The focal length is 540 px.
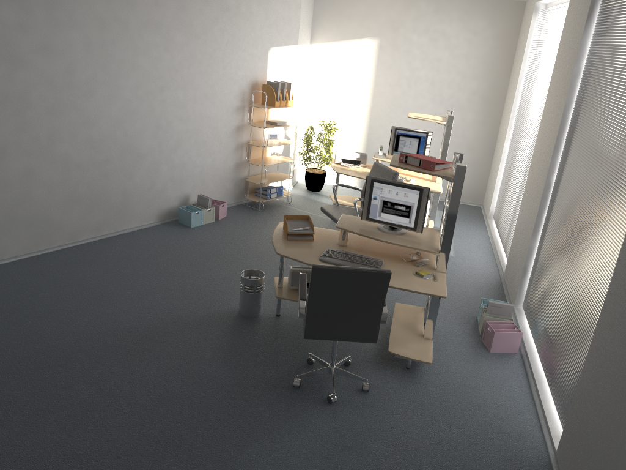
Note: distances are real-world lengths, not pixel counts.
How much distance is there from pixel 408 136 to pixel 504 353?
3257mm

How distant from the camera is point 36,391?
355 centimetres

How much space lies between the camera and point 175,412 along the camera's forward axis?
11.4 ft

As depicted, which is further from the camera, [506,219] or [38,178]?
[506,219]

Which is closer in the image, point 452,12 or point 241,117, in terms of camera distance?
point 241,117

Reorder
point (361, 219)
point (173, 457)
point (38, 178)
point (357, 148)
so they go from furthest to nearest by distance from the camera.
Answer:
point (357, 148), point (38, 178), point (361, 219), point (173, 457)

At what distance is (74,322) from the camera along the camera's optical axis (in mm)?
4359

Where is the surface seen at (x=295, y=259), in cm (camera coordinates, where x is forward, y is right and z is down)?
(412, -13, 19)

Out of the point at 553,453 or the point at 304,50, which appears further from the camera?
the point at 304,50

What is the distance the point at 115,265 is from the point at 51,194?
3.15 ft

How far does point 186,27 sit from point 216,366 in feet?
13.0

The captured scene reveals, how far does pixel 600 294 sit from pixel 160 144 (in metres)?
4.80

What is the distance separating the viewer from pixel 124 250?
574 centimetres

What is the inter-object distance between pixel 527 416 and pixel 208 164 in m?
4.75

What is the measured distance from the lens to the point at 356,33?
26.6ft

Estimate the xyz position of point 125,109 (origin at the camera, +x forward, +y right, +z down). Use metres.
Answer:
(5.78, -2.00, -1.33)

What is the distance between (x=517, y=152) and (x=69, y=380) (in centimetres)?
553

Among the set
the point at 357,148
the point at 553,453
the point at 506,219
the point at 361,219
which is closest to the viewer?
the point at 553,453

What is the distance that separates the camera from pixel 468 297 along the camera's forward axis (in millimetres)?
5464

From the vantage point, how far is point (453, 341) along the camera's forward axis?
182 inches

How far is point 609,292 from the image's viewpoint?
9.71ft

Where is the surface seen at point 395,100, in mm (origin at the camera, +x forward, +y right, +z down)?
(8313, 1261, -2058)

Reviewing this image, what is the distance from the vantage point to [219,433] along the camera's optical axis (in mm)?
3341
